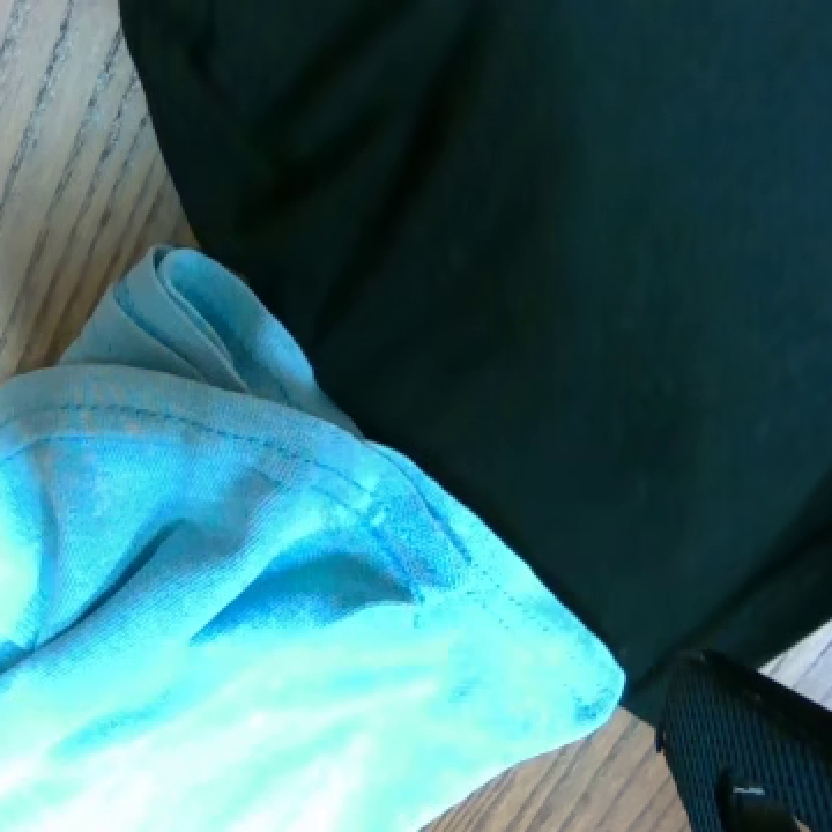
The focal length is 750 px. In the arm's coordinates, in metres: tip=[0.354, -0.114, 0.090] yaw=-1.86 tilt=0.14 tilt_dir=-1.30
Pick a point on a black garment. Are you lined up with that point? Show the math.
Black garment: at (639, 239)
Where the gripper would land: (274, 466)
Offset right in the image ~ 0.087 m
Offset up in the image ~ 0.044 m
Image right, in the arm's axes = (cos(yaw), sin(yaw)) = (cos(-1.86), sin(-1.86)) = (-0.285, -0.958)
Image up, in the arm's axes = (-sin(yaw), cos(yaw)) = (0.958, -0.285)
Move = offset right * image right + offset up * image up = 0.087 * (-0.285, -0.958) + 0.044 * (0.958, -0.285) = (0.017, -0.096) m
Target = tip + move = (0.354, -0.114) + (0.017, -0.096) = (0.371, -0.210) m
Distance to move = sqrt(0.017**2 + (-0.096)**2) = 0.097 m
Lined up (within 0.02 m)? 0.097 >= 0.02, so no
